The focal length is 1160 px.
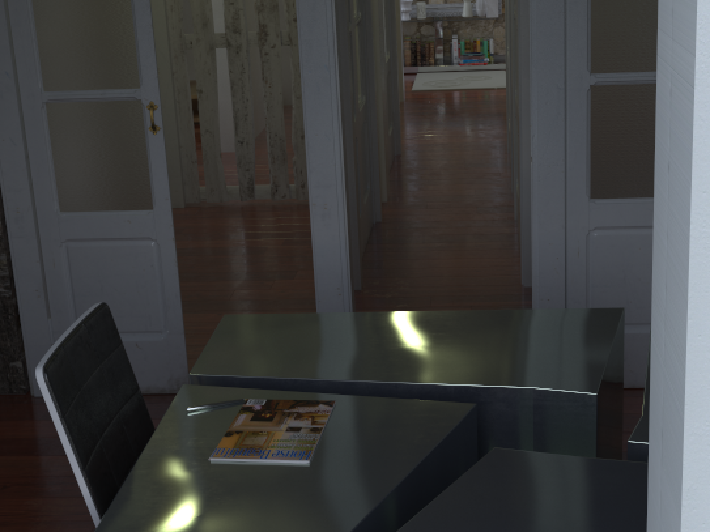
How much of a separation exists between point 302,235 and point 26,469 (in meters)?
2.79

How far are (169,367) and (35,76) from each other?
119 centimetres

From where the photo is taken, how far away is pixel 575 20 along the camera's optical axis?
12.8 ft

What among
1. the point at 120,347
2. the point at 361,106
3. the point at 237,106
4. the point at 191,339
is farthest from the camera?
the point at 237,106

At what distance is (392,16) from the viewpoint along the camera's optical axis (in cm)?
807

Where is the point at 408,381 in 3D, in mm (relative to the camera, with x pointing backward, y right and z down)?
(-2866, 133, 284)

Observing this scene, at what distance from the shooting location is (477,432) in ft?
9.37

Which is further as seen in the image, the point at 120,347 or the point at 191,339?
the point at 191,339

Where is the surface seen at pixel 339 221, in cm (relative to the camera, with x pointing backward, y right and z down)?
(-423, -6, -16)

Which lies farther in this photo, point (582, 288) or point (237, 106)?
point (237, 106)

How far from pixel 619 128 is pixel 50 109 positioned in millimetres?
2040

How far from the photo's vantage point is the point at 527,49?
5.13 m

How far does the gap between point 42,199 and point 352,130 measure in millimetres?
1569

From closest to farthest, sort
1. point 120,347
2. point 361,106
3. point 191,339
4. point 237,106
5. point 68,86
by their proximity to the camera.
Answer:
point 120,347
point 68,86
point 191,339
point 361,106
point 237,106

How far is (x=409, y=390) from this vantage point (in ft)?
9.39

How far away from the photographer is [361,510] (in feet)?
7.49

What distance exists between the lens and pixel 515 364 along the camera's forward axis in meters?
2.93

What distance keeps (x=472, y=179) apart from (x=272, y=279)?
219 centimetres

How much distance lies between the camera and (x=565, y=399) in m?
2.76

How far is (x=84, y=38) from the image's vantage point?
4.13 m

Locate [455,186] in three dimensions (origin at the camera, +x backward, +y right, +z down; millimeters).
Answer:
(-7395, 646, -512)

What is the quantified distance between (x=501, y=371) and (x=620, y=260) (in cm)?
144

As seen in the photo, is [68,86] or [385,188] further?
[385,188]
